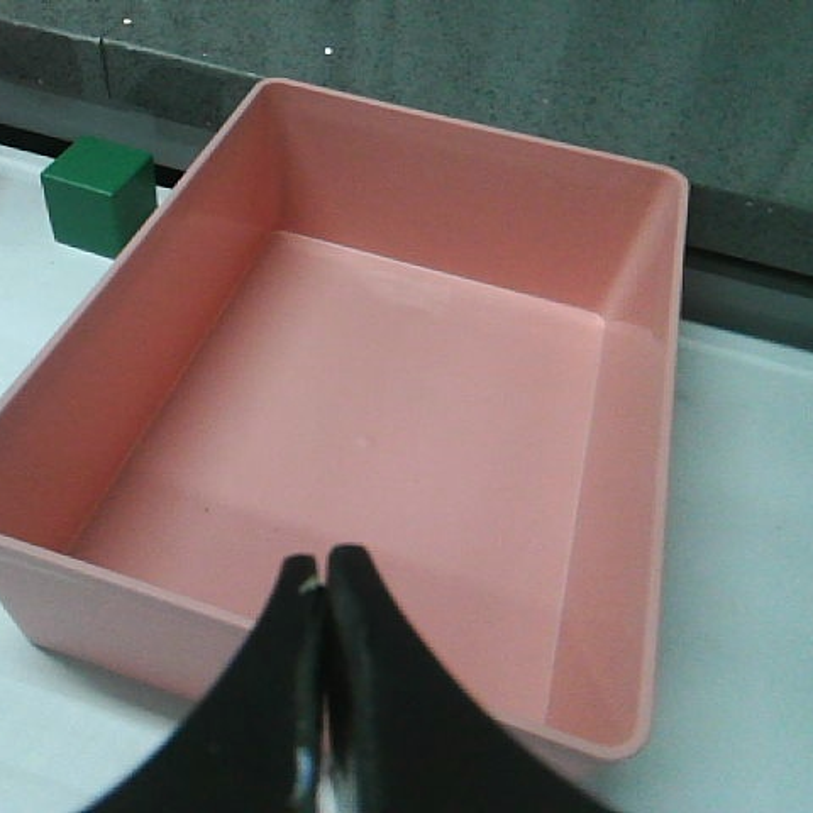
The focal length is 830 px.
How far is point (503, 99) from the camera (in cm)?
49.9
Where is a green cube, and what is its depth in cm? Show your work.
Position in the image: (100, 182)
Edges: (82, 248), (111, 143)
Apparent span = √((111 − 82)² + (248 − 143)²) = 109 px
True span ≈ 6.6 cm
Depth = focal length × true span / apparent span = 830 × 6.6 / 109 = 50.3 cm
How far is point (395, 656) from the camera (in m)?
0.084
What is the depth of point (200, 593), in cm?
36.9
